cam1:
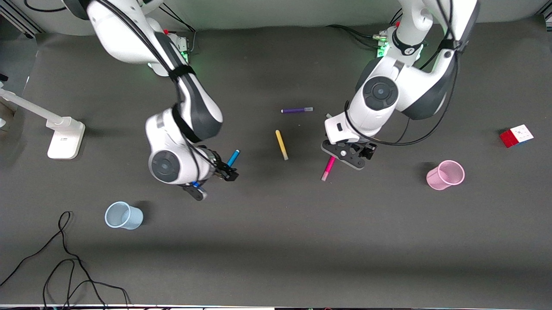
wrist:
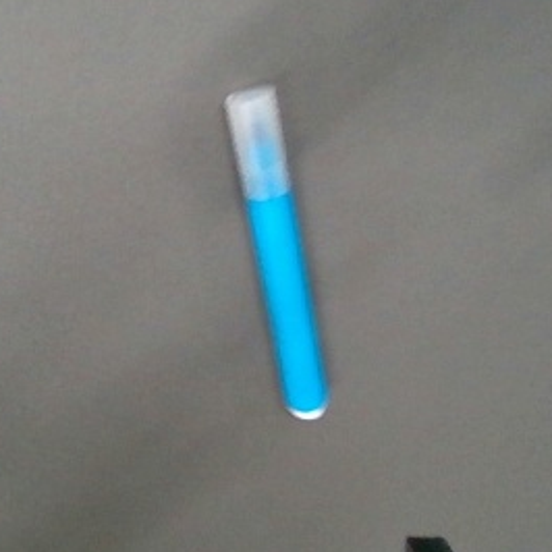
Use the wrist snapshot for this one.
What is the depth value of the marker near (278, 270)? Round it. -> 11 in.
